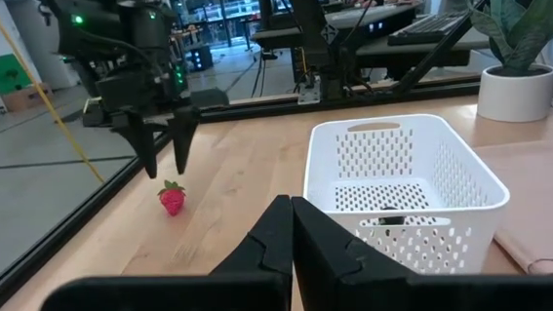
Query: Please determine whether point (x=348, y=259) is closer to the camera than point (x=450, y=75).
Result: yep
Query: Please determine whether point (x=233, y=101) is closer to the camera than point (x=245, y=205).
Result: nope
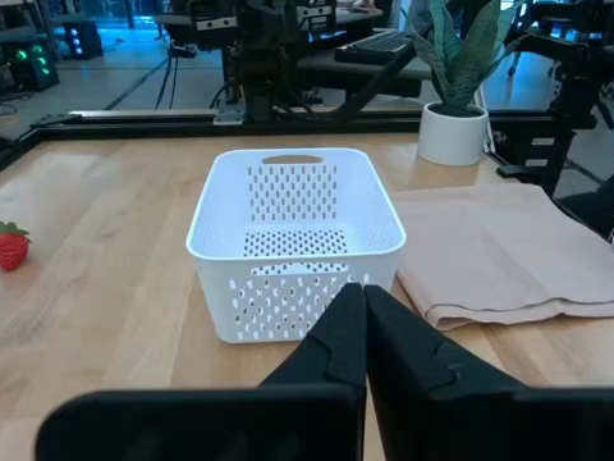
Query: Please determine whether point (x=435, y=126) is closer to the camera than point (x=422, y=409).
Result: nope
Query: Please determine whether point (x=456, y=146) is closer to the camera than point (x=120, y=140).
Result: yep
